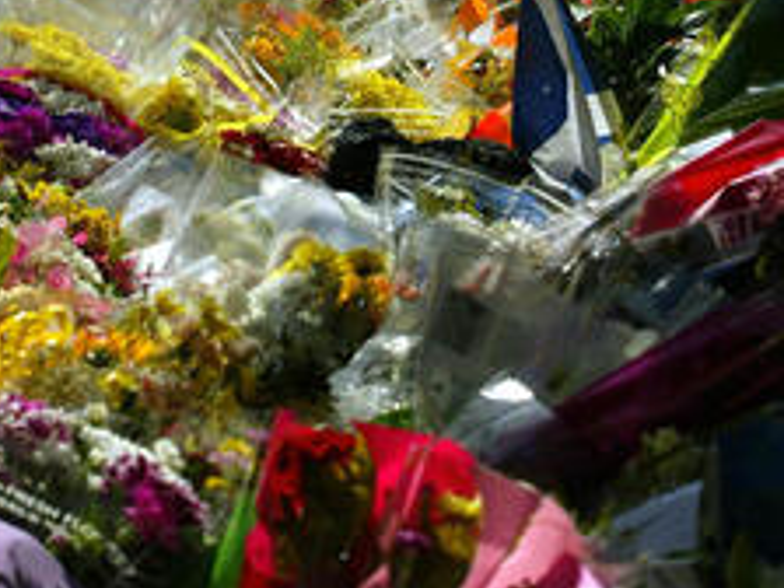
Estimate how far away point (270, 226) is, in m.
6.258
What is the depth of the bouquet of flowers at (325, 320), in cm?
571.9
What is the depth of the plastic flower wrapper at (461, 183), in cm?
648.0
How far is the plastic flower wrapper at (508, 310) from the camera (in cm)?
518.4
